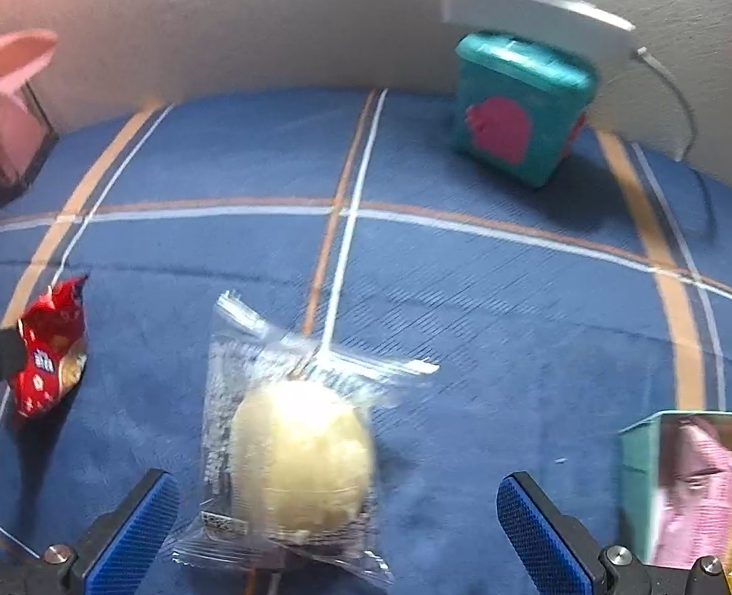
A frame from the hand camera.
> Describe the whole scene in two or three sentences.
A blue cloth with crossing orange and white stripes covers the surface, and a clear wrapped package with a round, pale yellow item sits on it between two gripper fingers. A shiny red packet is on the left, and a teal container with a pink patch stands at the back. A pink object is partly visible at the upper left, and a box with pink contents is at the lower right.
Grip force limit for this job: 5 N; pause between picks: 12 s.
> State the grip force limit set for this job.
The grip force limit is 5 N.
> If I drew a straight line from the teal-walled snack box at (641, 457) to pixel (660, 268), how long would it be? Answer in a sentence.
It's about 13.8 centimetres.
> What's the distance to the teal-walled snack box at (641, 457) from the camera position? Tell me briefly.
Roughly 12.0 centimetres from the viewpoint.
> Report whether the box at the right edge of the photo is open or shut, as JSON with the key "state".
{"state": "open"}
> Checking: how far is pixel (548, 448) from my camera right now? Tell me briefly.
Depth: 14.4 centimetres.
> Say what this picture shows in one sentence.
A round, pale yellow item in a clear plastic wrapper lies on a blue cloth with orange and white stripes, with a red packet and teal containers around it.
> Tell me: pixel (556, 386) or pixel (278, 42), which is nearer the camera? Answer in a sentence.
I'd say pixel (556, 386).
